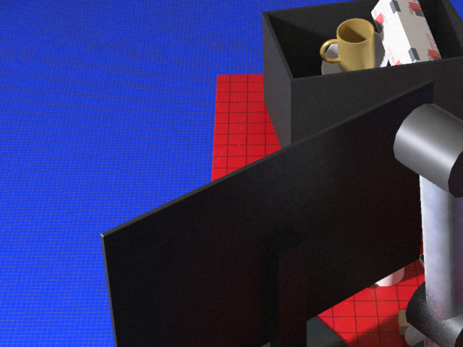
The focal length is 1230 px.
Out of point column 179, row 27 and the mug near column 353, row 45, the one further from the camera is point column 179, row 27.
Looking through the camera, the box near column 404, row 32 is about 8 feet away.
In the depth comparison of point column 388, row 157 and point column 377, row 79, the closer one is point column 388, row 157.
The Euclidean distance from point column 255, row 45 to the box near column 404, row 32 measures 7 feet.
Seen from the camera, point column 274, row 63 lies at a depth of 8 feet.
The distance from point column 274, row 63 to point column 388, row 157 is 2 feet.
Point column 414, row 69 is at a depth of 8 feet.
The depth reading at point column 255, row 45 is 15 feet.
